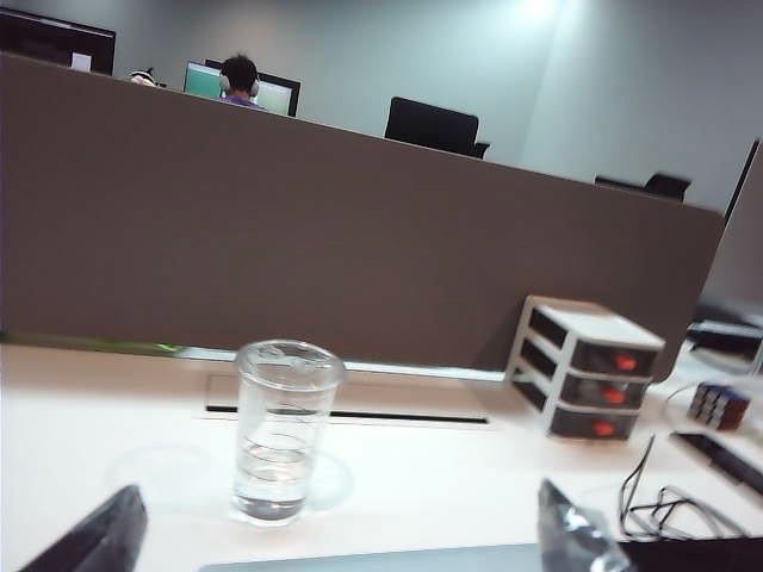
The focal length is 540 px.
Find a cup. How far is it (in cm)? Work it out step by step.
Pixel: (285, 431)
Endpoints: (287, 520), (290, 340)
Size in pixels = √((290 − 287)² + (520 − 340)²) = 180 px
True size ≈ 15.9 cm
Depth = focal length × true size / size in pixels = 540 × 15.9 / 180 = 47.7 cm
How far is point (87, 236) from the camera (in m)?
0.653
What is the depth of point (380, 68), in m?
3.714
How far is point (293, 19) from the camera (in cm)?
353.2
